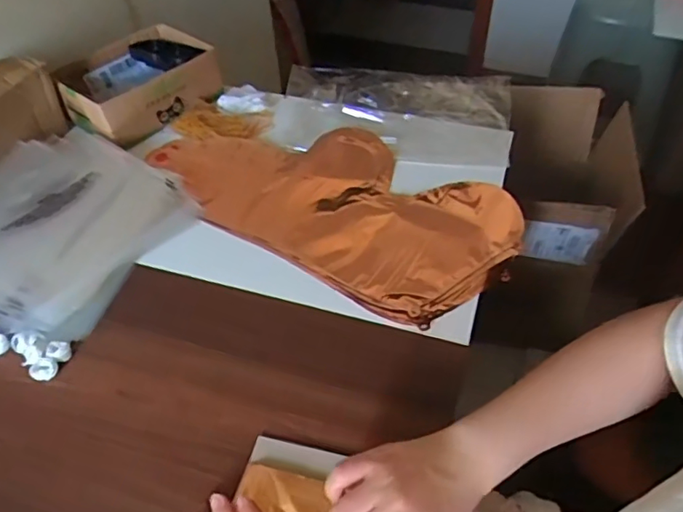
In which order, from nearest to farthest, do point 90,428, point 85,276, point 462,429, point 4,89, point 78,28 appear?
1. point 462,429
2. point 90,428
3. point 85,276
4. point 4,89
5. point 78,28

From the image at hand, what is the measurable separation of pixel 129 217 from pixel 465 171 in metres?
0.399

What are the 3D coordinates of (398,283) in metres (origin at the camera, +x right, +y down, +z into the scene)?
(0.058, 0.028, 0.554)

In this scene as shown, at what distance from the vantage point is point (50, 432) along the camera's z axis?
468mm

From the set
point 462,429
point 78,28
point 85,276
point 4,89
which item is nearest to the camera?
point 462,429

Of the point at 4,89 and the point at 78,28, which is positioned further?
the point at 78,28

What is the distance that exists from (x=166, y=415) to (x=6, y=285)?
0.707 feet

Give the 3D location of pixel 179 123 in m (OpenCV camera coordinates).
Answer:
(-0.213, -0.174, 0.724)

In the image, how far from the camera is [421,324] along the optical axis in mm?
519

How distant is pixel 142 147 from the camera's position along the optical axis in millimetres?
719

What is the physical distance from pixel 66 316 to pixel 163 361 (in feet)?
0.355

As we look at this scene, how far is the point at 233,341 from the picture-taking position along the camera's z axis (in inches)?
20.47

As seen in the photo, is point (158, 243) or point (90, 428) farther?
point (158, 243)

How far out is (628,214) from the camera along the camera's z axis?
2.435 feet

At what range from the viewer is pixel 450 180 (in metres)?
0.686

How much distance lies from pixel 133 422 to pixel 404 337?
24.9 cm

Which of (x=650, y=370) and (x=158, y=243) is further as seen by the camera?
(x=158, y=243)

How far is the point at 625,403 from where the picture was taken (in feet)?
1.375

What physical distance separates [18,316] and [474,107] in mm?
600

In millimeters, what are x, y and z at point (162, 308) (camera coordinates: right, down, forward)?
(-177, 52, 547)

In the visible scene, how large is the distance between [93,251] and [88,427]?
0.187 meters

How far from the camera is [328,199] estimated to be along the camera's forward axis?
2.125 feet

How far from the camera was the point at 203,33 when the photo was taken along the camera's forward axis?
6.466ft
